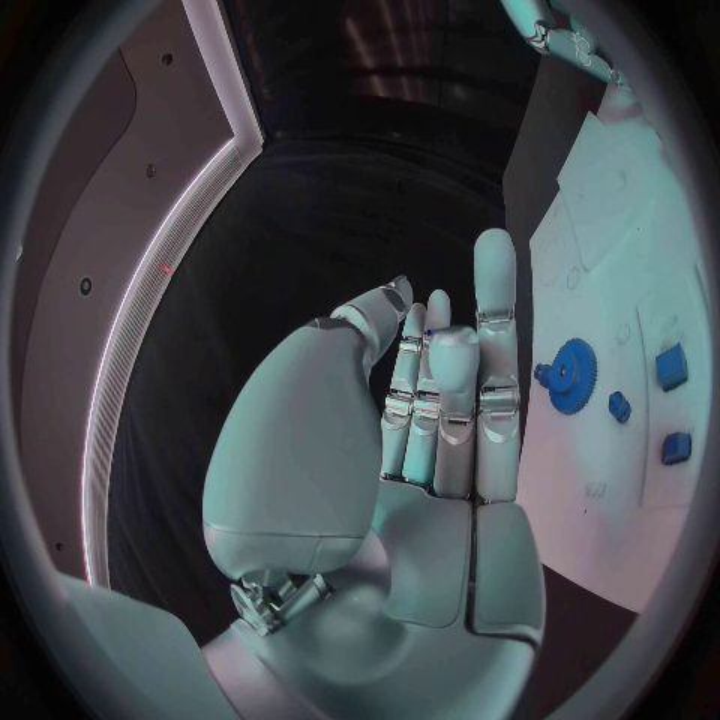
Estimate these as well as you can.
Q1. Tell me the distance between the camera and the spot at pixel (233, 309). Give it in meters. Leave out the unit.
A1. 0.699

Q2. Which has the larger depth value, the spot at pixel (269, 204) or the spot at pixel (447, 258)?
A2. spot at pixel (269, 204)

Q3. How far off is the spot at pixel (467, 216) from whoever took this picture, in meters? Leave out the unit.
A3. 0.672

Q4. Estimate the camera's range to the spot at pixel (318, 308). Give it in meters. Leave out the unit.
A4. 0.645

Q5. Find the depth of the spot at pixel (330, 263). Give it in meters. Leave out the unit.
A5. 0.683

